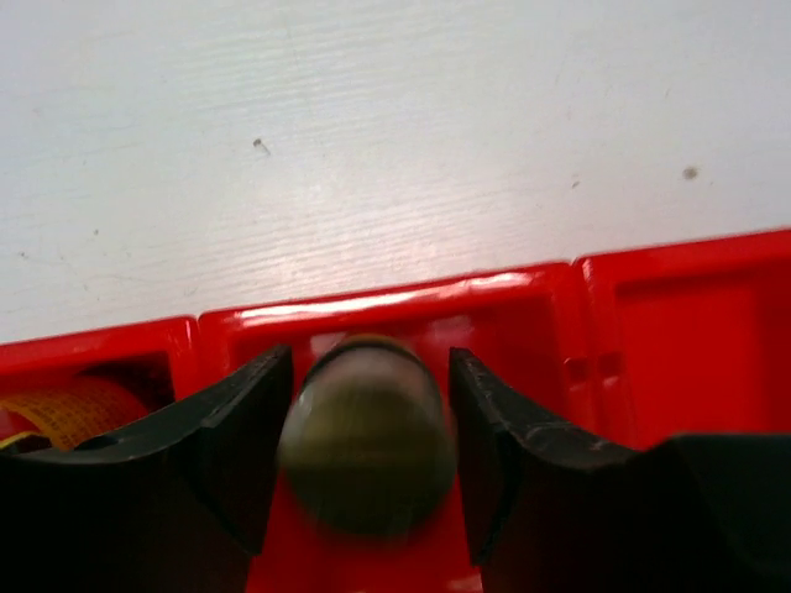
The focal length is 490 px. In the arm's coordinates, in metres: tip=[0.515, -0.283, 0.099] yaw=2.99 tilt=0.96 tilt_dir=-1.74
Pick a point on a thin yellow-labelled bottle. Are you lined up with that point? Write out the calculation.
Thin yellow-labelled bottle: at (367, 447)
Spot straight below the gripper: (368, 355)
Gap right in the picture ≈ 0.001 m
Gap up in the picture ≈ -0.014 m
Picture right, in the arm's axes = (cos(yaw), sin(yaw)) = (cos(2.99), sin(2.99)) = (-0.989, 0.151)
Picture up, in the arm's axes = (-sin(yaw), cos(yaw)) = (-0.151, -0.989)
Move = gap right * picture right + gap up * picture up = 0.001 * (-0.989, 0.151) + (-0.014) * (-0.151, -0.989) = (0.001, 0.014) m
Target = tip + move = (0.515, -0.283) + (0.001, 0.014) = (0.516, -0.269) m
Length of the move = sqrt(0.001^2 + 0.014^2) = 0.014 m
Lined up (within 0.02 m)? 0.014 < 0.02, so yes
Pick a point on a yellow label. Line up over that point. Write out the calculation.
Yellow label: at (63, 414)
Spot straight below the gripper: (368, 355)
Gap right in the picture ≈ -0.090 m
Gap up in the picture ≈ -0.018 m
Picture right, in the arm's axes = (cos(yaw), sin(yaw)) = (cos(2.99), sin(2.99)) = (-0.989, 0.151)
Picture up, in the arm's axes = (-sin(yaw), cos(yaw)) = (-0.151, -0.989)
Move = gap right * picture right + gap up * picture up = -0.090 * (-0.989, 0.151) + (-0.018) * (-0.151, -0.989) = (0.092, 0.004) m
Target = tip + move = (0.515, -0.283) + (0.092, 0.004) = (0.607, -0.279) m
Length of the move = sqrt(0.092^2 + 0.004^2) = 0.092 m
Lined up to begin with (within 0.02 m)? 0.092 >= 0.02, so no
